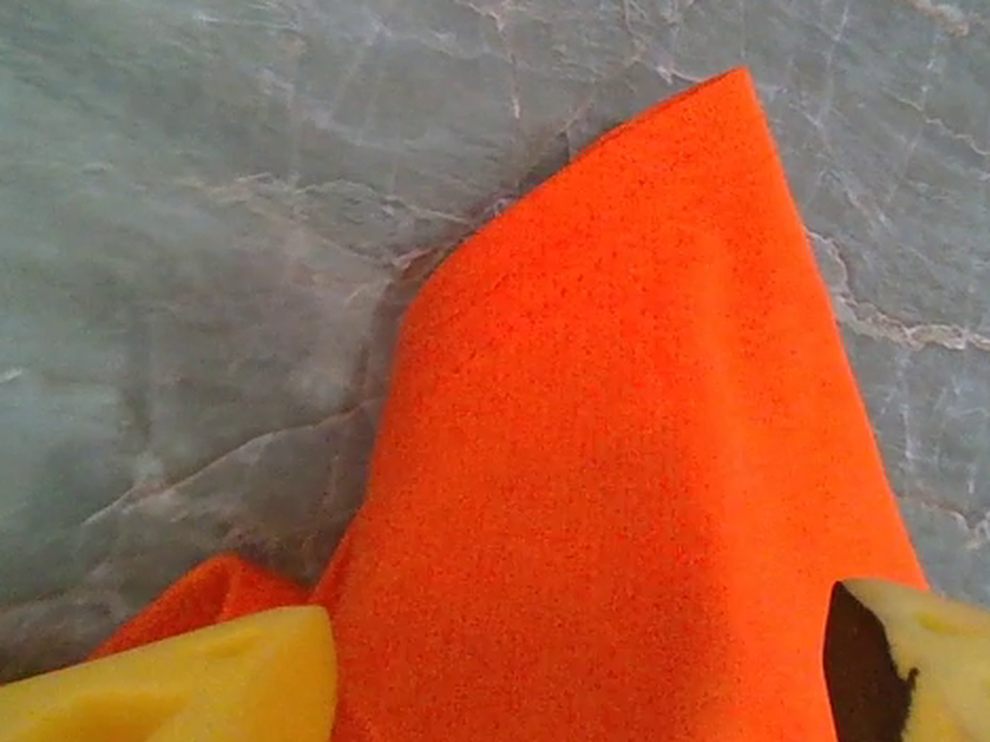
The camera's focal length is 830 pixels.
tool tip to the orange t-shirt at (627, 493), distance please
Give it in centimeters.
Something like 3.6 cm.

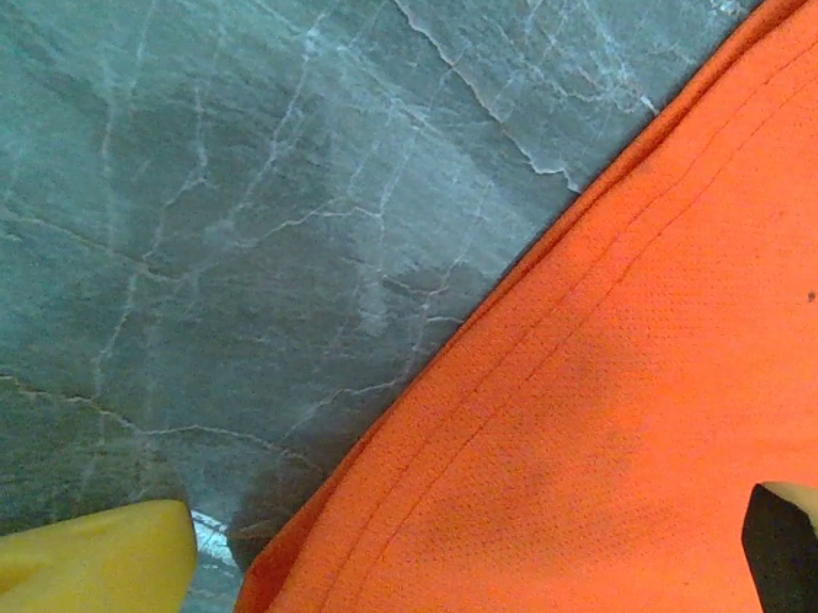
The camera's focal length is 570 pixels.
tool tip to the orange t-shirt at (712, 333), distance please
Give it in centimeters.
Something like 6.9 cm.

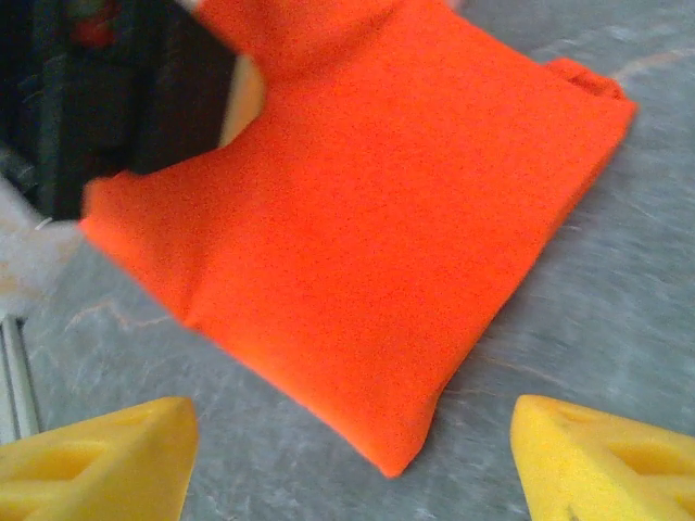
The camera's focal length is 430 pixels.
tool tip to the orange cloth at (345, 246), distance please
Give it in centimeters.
Something like 10.3 cm.

